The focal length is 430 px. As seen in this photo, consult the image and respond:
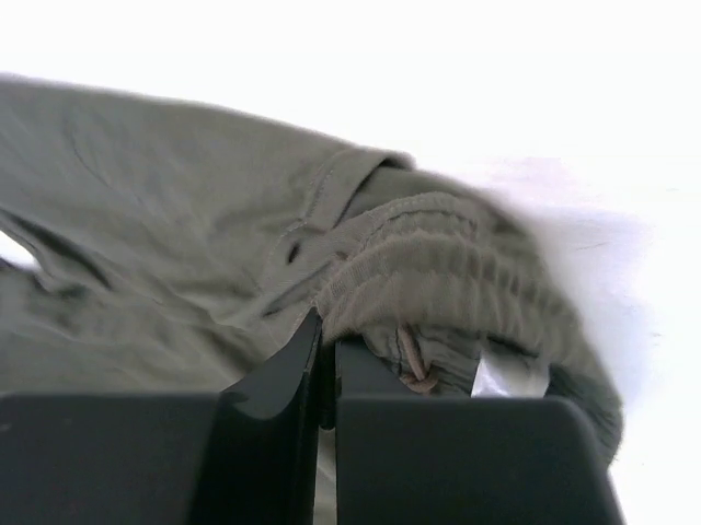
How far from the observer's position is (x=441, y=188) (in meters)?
0.19

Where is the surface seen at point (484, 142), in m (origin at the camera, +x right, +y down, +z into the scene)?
(0.055, -0.052, 0.175)

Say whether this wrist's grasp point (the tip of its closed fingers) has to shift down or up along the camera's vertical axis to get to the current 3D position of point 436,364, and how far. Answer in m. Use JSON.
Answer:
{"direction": "down", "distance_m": 0.023}

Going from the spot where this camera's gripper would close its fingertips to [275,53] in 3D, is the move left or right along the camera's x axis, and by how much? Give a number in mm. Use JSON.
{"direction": "left", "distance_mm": 27}

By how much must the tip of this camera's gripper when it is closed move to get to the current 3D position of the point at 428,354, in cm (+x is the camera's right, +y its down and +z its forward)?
(3.8, 1.8, 2.5)

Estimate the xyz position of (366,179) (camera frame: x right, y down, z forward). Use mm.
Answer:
(7, -40, 193)

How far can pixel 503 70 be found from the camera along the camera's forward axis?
0.16 meters

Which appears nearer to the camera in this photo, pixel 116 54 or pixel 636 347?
pixel 636 347

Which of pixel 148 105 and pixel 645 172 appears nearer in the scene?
pixel 645 172

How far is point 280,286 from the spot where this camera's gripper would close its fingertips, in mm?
79

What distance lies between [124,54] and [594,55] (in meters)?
0.22

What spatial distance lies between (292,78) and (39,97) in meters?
0.16

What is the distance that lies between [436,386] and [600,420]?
6.7cm

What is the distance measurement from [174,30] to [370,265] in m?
0.15

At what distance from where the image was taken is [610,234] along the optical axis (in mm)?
173

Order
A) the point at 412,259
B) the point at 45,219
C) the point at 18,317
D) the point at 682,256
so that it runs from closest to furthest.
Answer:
the point at 412,259, the point at 682,256, the point at 45,219, the point at 18,317

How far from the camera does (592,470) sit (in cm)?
3.1

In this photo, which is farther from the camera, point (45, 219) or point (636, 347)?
point (45, 219)

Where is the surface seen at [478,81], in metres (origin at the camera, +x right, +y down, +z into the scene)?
(0.050, -0.073, 0.166)

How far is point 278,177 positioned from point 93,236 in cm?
14.2

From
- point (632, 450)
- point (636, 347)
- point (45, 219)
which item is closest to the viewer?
point (636, 347)

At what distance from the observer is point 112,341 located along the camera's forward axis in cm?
30.6

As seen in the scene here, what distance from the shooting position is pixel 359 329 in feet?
0.42

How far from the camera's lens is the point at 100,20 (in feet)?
0.70

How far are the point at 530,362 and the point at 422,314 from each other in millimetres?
52

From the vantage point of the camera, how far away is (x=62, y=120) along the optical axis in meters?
0.24

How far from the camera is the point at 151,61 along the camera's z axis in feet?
0.70
